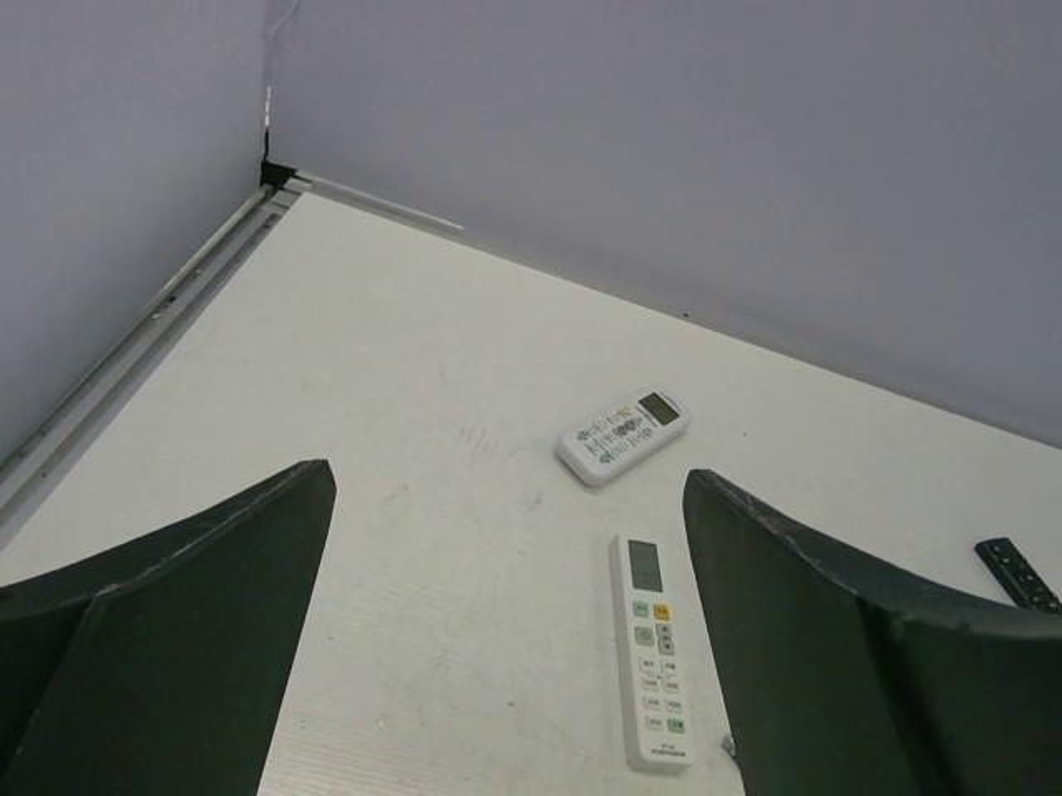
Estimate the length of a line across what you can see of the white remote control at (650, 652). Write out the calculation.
Real size ≈ 3.8 cm
Endpoints: (619, 656), (679, 650)
Size in pixels = √((679 - 619)² + (656 - 650)²) = 60 px
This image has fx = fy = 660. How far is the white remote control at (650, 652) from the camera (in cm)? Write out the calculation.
Depth = focal length × real size / size in pixels = 660 × 3.8 / 60 = 41.8 cm
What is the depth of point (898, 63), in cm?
51.4
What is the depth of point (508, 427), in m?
0.516
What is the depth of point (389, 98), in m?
0.610
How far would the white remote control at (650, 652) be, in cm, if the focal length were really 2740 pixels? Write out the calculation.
Depth = focal length × real size / size in pixels = 2740 × 3.8 / 60 = 173.5 cm
